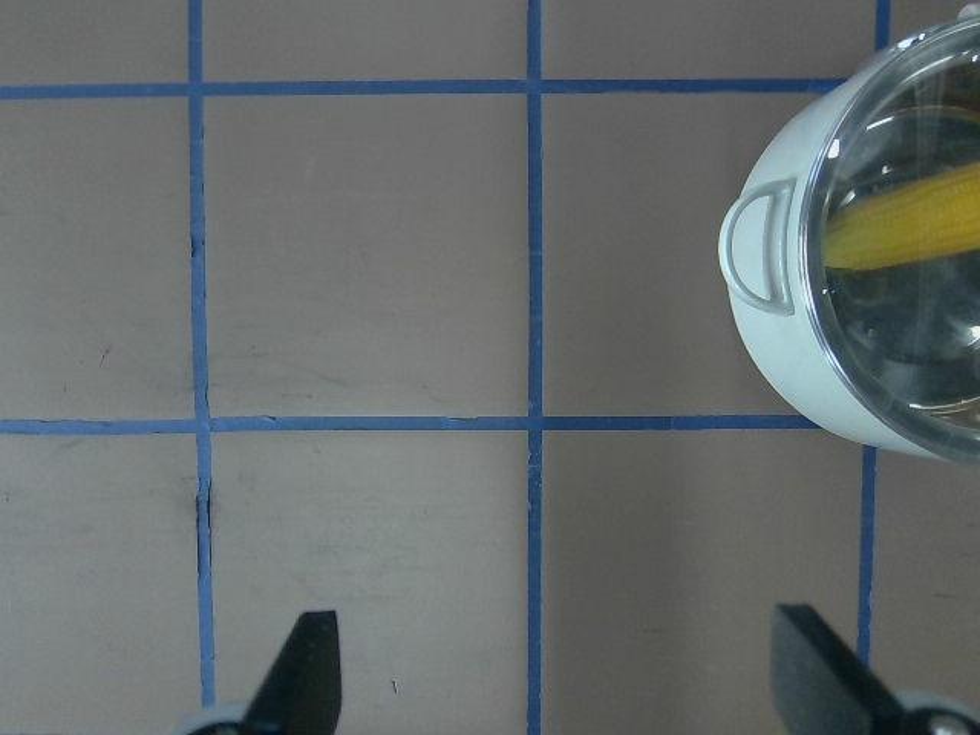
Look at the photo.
Query: Approach-axis distance from fingertips to the corn at pixel [924, 221], please. In m, please.
Result: 0.266 metres.
Query: Estimate the distance from the fingertips to the lid at pixel [890, 241]. In m, please.
Result: 0.363 metres.
Query: To point the jaws dead-on at the corn at pixel [924, 221], how much should they move horizontally and vertically in the tool frame in m?
Result: 0.240 metres to the right, 0.117 metres up.
